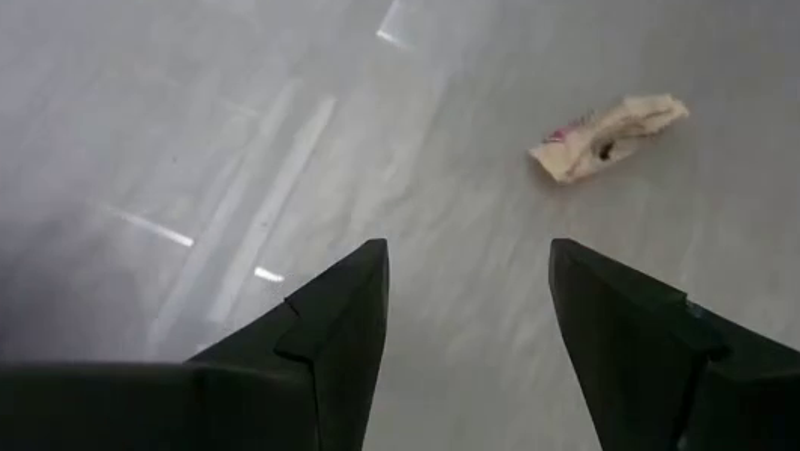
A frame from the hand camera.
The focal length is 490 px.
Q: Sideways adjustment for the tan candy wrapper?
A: That's 6.8 centimetres right.
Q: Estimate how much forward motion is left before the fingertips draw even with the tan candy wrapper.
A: About 11.8 centimetres along the axis.
